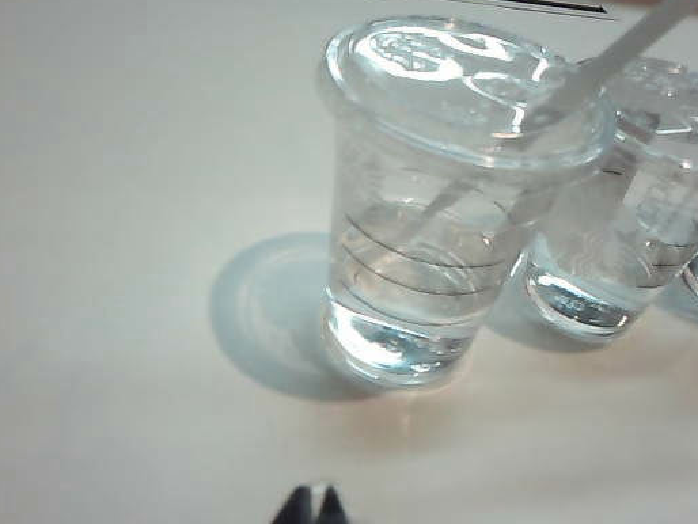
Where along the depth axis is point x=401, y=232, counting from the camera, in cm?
20.0 cm
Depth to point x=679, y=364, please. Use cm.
29.6 cm
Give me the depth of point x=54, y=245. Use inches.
11.6 in
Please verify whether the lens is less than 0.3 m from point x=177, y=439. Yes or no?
yes
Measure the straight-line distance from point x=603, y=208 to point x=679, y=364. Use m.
0.101 m
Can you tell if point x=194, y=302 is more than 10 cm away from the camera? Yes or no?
yes
